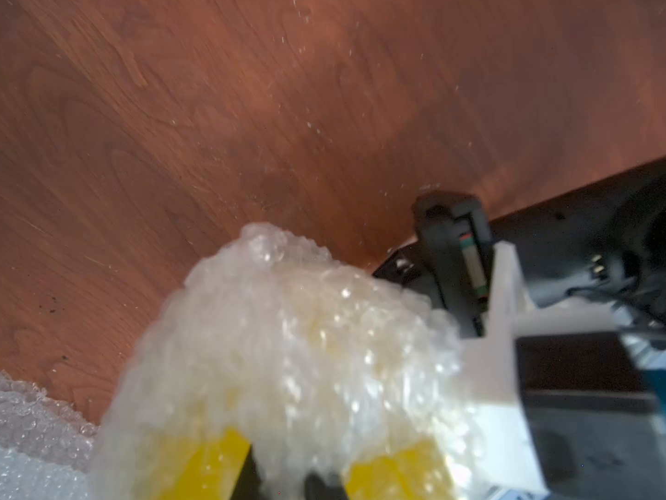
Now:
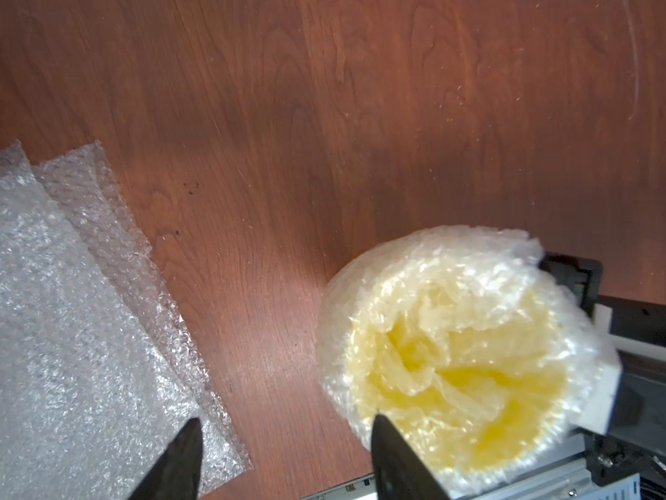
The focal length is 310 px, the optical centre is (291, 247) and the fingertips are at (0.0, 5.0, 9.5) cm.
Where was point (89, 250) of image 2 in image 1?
out of view
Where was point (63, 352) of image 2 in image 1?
out of view
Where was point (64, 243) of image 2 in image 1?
out of view
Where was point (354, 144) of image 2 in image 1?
[201, 150]
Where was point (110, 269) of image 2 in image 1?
[16, 434]
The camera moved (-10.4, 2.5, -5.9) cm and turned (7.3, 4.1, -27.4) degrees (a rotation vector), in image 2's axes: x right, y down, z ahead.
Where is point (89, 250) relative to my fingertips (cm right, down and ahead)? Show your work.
Same point in image 1: out of view, so can't triangulate
Estimated depth ≈ 24.9 cm
Right of the camera = (x - centre x) * depth / focal length = (89 - 291) * 24.9 / 310 = -16.2 cm
Down from the camera = (y - centre y) * depth / focal length = (250 - 247) * 24.9 / 310 = 0.2 cm
From the fingertips = (right, down, depth) - fingertips = (-16.2, 0.2, 24.9) - (0.0, 5.0, 9.5) = (-16.2, -4.8, 15.4) cm
Between the fingers? no
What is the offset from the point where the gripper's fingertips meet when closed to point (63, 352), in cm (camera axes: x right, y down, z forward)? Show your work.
Same point in image 1: out of view, so can't triangulate
Estimated depth ≈ 24.4 cm
Right of the camera ≈ -17.9 cm
Down from the camera ≈ 7.7 cm
From the fingertips = (right, down, depth) - fingertips = (-17.9, 7.7, 24.4) - (0.0, 5.0, 9.5) = (-17.9, 2.7, 14.9) cm
Between the fingers? no
